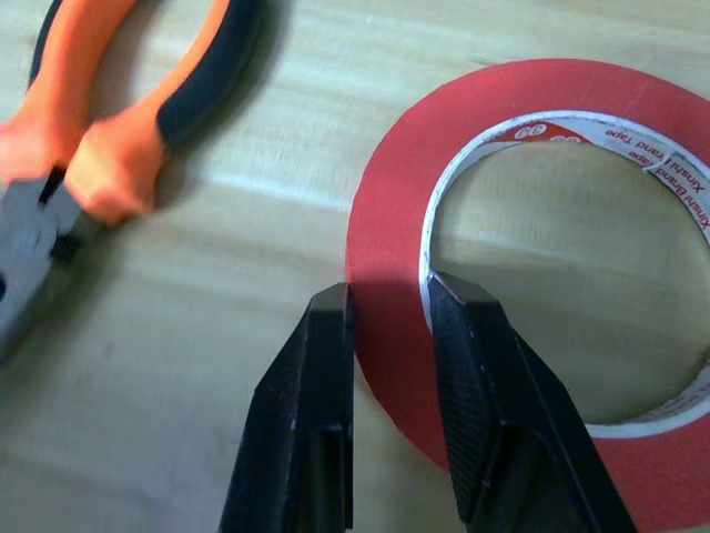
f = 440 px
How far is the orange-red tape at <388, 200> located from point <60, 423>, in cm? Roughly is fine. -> 9
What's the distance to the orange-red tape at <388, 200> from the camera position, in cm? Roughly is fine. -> 10
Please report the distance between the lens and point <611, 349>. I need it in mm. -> 105
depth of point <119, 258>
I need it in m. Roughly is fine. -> 0.11
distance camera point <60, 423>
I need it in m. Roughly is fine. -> 0.10
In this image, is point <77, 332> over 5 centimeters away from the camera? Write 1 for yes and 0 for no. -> 1
